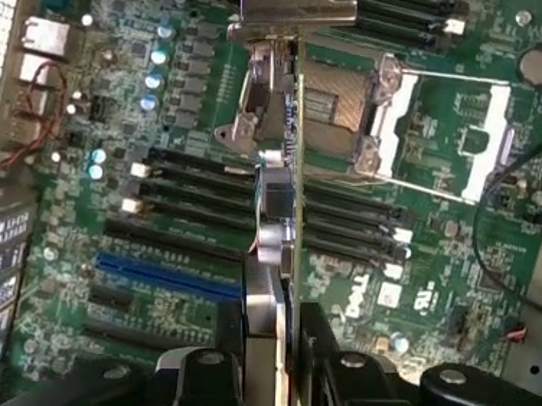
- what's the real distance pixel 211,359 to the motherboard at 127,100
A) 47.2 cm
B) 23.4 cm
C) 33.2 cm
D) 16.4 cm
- B) 23.4 cm
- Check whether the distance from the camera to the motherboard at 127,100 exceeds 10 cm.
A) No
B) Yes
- B) Yes
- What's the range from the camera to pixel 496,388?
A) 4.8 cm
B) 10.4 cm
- B) 10.4 cm
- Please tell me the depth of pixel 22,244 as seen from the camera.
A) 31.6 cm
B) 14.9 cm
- A) 31.6 cm
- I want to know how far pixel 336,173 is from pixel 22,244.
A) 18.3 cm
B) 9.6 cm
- A) 18.3 cm
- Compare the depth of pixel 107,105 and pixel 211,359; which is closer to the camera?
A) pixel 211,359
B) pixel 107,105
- A) pixel 211,359
